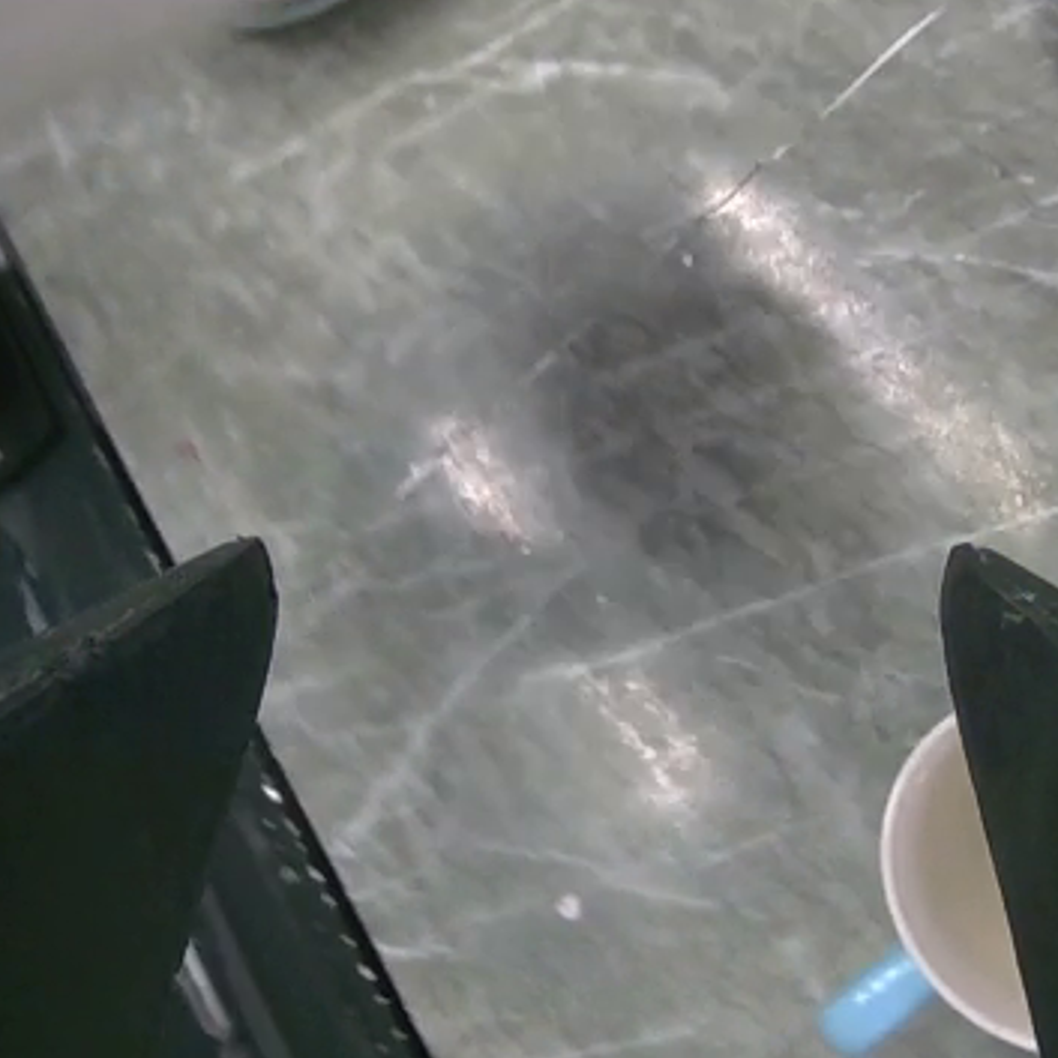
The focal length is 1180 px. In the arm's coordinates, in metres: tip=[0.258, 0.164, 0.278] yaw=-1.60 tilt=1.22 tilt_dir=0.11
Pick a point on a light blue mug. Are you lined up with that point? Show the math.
Light blue mug: pixel (936, 867)
Spot straight below the gripper: (925, 725)
Error right in the image ≈ 0.013 m
Error up in the image ≈ -0.042 m
Image right, in the arm's axes = (cos(yaw), sin(yaw)) = (cos(-1.60), sin(-1.60)) = (-0.029, -1.000)
Image up, in the arm's axes = (-sin(yaw), cos(yaw)) = (1.000, -0.029)
Move = error right * image right + error up * image up = 0.013 * (-0.029, -1.000) + (-0.042) * (1.000, -0.029) = (-0.042, -0.012) m
New position = tip + move = (0.258, 0.164) + (-0.042, -0.012) = (0.216, 0.152) m
Distance to move = sqrt((-0.042)^2 + (-0.012)^2) = 0.044 m
Lined up (within 0.02 m)? 0.044 >= 0.02, so no
